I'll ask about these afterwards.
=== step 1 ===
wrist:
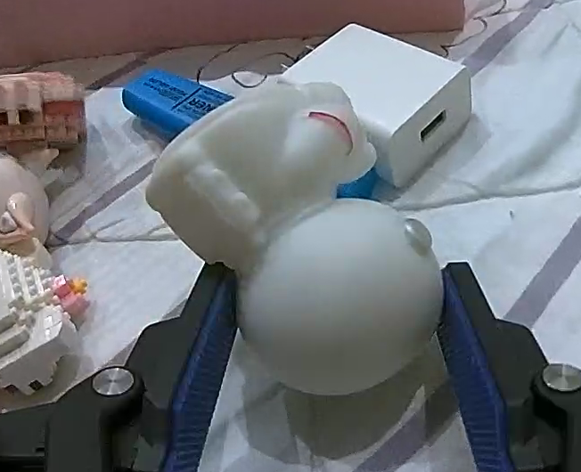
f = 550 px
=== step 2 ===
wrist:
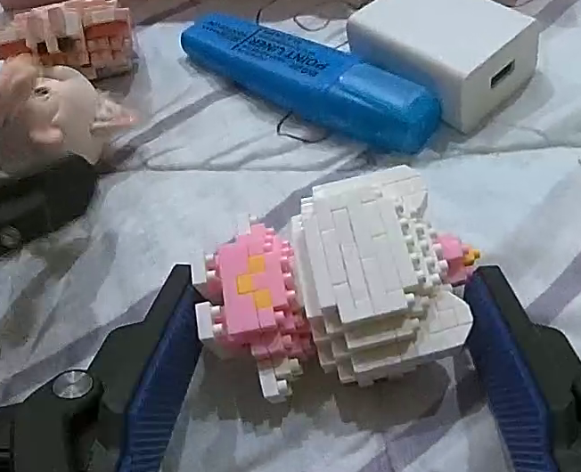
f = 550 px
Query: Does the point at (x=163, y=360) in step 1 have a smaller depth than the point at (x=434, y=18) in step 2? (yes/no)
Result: Yes
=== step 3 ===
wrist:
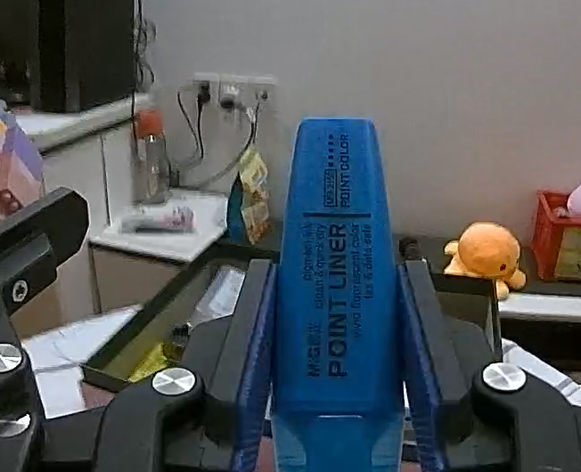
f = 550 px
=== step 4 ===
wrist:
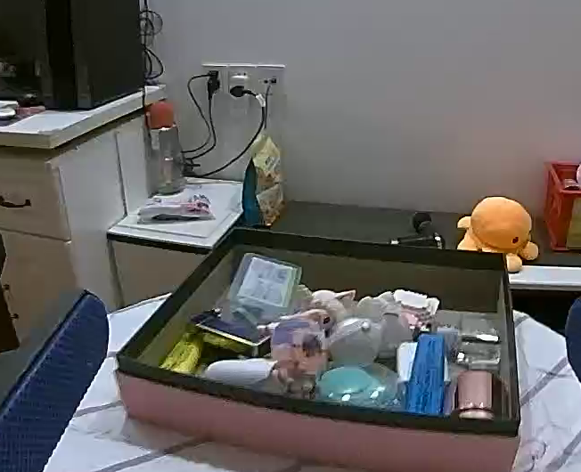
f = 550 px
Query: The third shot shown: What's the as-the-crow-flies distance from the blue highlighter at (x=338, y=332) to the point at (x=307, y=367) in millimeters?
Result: 9 millimeters
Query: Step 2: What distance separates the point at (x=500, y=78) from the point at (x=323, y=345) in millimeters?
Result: 94 millimeters
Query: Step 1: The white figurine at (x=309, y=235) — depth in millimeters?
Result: 106 millimeters
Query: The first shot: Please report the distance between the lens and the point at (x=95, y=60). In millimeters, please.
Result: 241 millimeters
